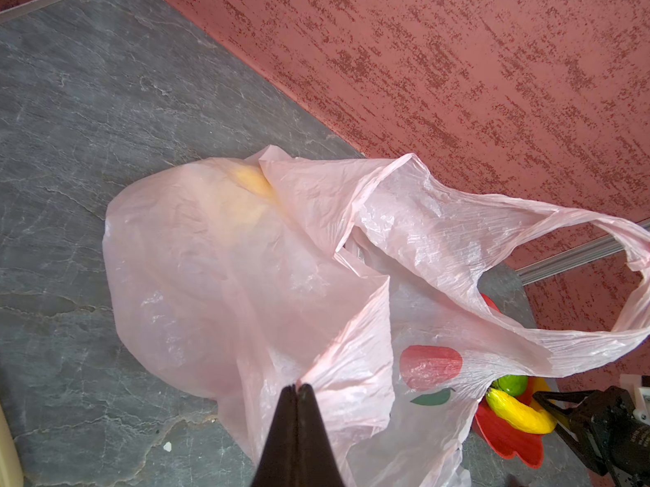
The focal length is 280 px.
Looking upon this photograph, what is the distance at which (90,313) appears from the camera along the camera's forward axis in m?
0.213

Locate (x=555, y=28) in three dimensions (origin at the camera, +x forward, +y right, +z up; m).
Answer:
(0.472, 0.355, 0.313)

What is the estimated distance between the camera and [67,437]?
177 millimetres

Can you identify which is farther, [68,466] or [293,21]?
[293,21]

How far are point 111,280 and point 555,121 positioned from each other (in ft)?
2.481

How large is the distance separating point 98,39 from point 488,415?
740 millimetres

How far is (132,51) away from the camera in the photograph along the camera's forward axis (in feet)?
1.187

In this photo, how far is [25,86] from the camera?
0.840 ft

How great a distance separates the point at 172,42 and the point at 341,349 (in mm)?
522

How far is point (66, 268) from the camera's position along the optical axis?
216 millimetres

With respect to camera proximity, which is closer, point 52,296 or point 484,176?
point 52,296

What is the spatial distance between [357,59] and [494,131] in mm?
311

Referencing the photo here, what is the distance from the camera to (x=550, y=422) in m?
0.413

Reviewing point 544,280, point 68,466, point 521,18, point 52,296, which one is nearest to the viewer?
point 68,466

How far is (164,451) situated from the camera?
20.7 cm

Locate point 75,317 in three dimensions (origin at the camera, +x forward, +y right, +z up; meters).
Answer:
(0.206, -0.204, -0.057)

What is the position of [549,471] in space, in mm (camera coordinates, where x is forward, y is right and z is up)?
(517, 379, -366)

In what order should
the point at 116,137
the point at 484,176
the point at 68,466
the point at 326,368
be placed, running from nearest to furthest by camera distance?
the point at 326,368 < the point at 68,466 < the point at 116,137 < the point at 484,176

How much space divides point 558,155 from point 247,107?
63.6 centimetres

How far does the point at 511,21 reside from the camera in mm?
470

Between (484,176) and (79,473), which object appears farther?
(484,176)

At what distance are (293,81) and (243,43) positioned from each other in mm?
114

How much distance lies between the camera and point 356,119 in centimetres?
60.9
